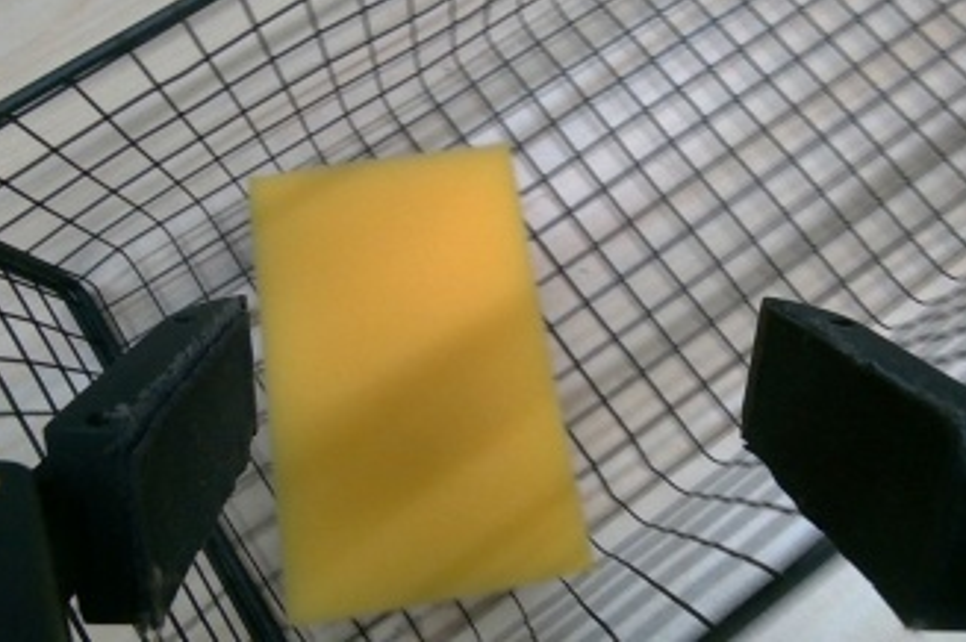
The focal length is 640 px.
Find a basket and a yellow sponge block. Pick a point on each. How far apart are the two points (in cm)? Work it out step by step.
Basket: pixel (776, 104), depth: about 20.1 cm
Yellow sponge block: pixel (425, 484), depth: about 14.4 cm
Gap in the image plane: about 14.9 cm
Depth gap = 20.1 - 14.4 = 5.7 cm
Total distance = sqrt(gap in the image plane^2 + depth gap^2) = sqrt(14.9^2 + 5.7^2) = 16.0 cm
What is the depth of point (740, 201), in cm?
19.4
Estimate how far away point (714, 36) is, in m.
0.207
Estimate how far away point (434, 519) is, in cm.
14.2
